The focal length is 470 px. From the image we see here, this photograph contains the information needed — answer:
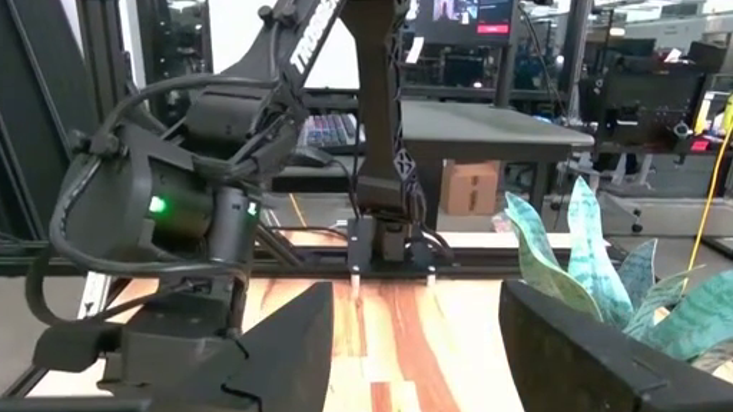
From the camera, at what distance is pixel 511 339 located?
0.095 meters

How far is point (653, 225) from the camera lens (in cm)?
337.4

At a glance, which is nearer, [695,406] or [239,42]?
[695,406]

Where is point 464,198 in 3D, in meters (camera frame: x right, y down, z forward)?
(0.737, -0.057, 3.470)

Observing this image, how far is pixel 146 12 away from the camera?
132.28 inches

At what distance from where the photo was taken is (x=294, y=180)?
3.273 ft

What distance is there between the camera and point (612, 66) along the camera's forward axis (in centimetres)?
204.5

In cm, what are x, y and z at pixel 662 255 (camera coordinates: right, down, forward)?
(190.4, 31.8, 291.5)

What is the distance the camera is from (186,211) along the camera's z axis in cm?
25.4

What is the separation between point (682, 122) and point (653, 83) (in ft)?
0.848

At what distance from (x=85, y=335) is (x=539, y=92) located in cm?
380.0

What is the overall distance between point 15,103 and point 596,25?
391.7 cm

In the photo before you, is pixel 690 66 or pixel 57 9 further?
pixel 57 9

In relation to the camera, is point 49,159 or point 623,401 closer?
point 623,401

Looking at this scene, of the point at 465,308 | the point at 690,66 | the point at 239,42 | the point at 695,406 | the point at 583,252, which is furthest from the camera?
the point at 239,42

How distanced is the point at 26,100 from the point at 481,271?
275.8 centimetres

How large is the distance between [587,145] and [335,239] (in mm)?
647

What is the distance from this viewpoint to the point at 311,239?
30.09 inches

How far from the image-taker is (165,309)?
28.2cm

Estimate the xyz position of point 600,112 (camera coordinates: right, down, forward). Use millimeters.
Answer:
(1096, -438, 2150)

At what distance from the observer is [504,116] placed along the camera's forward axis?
4.413 feet

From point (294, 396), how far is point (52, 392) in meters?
0.472

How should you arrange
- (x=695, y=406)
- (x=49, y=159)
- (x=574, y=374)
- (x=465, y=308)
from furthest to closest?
(x=49, y=159) > (x=465, y=308) > (x=574, y=374) > (x=695, y=406)
